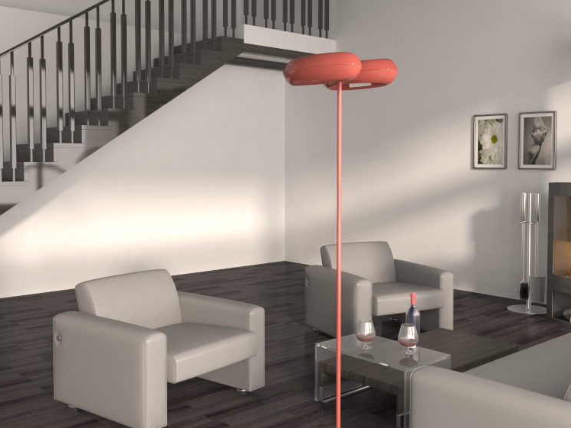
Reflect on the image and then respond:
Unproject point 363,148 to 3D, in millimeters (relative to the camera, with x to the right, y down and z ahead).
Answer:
(983, -825, 8442)

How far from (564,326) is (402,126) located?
10.2 feet

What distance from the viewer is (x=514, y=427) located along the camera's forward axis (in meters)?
2.53

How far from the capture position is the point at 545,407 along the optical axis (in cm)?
247

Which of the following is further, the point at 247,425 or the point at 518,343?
the point at 518,343

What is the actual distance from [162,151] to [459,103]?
3557 mm

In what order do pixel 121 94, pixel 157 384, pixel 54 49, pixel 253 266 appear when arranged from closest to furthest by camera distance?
pixel 157 384, pixel 121 94, pixel 54 49, pixel 253 266

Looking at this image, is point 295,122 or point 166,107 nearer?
point 166,107

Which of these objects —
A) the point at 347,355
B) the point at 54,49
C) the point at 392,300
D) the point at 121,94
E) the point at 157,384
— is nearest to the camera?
the point at 157,384

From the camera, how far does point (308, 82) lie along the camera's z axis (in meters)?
2.31

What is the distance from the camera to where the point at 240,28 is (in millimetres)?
7785

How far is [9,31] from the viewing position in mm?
6998

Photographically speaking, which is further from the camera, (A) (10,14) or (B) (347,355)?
(A) (10,14)

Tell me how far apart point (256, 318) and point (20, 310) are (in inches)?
132

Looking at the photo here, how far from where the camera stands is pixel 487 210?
282 inches

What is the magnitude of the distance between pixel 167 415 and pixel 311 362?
1.30m

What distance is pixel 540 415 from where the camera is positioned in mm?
2461

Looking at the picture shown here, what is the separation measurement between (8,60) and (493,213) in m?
5.30

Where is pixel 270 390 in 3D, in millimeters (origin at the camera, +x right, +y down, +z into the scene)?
(-91, 1096, 4262)

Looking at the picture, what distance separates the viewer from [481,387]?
267 cm

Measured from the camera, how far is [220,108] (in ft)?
28.9

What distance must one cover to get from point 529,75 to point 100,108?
4.29 metres

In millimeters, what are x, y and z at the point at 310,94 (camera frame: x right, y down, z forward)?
(337, -1627, 9116)
